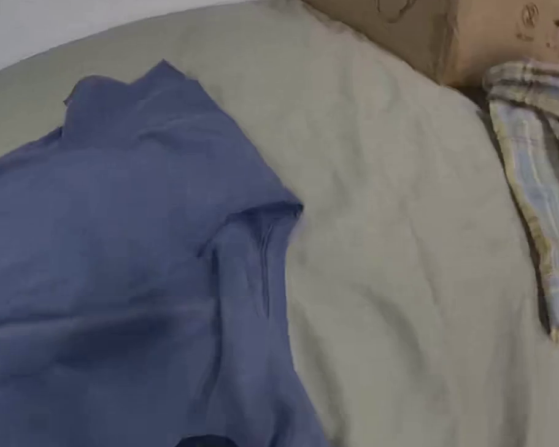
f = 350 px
The z-distance from the camera to point <77, 444> is 13.6 centimeters.
The z-distance from the camera to point <150, 151> is 31.3 centimeters.
The z-distance from the camera to point <146, 170> is 29.3 centimeters.
